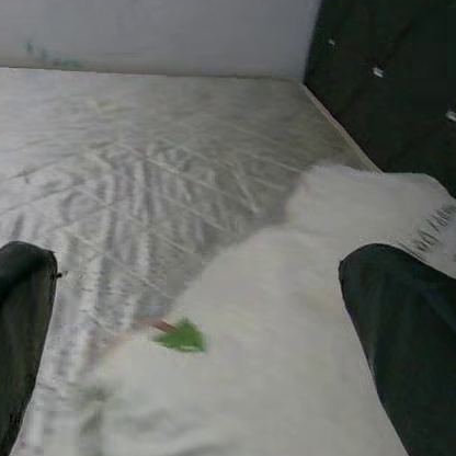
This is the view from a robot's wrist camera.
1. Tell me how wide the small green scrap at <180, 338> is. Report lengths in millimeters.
It measures about 42 millimeters.
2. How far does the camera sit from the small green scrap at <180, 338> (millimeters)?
About 396 millimeters from the camera.
